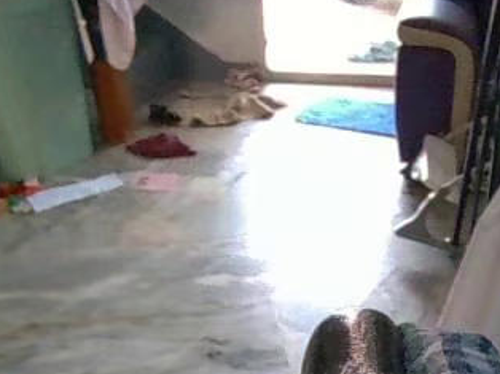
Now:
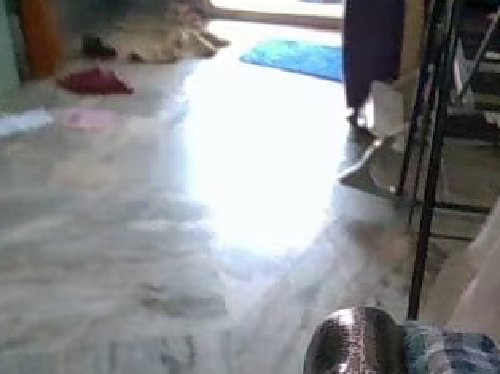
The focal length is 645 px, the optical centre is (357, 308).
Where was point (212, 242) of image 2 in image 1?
[272, 296]
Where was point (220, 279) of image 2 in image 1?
[281, 331]
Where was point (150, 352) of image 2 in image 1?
out of view
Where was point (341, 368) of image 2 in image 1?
on the gripper
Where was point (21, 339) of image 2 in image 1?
out of view
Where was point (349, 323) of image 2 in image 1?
on the gripper
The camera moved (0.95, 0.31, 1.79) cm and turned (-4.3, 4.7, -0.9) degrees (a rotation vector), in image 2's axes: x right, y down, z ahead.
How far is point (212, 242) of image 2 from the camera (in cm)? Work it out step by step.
Match in image 1: (272, 296)
Lens distortion: small
With the camera's turn undone = (272, 296) rotated by (4.3, -4.7, 0.9) degrees = (218, 245)
Parallax in x = 218 - 212 = 6 px, too small to triangulate
Depth by eye: about 141.3 cm
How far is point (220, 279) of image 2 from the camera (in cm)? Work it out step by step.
Match in image 1: (281, 331)
Lens distortion: small
With the camera's turn undone = (281, 331) rotated by (4.3, -4.7, 0.9) degrees = (227, 281)
Parallax in x = 227 - 220 = 7 px, too small to triangulate
Depth by eye: about 132.3 cm
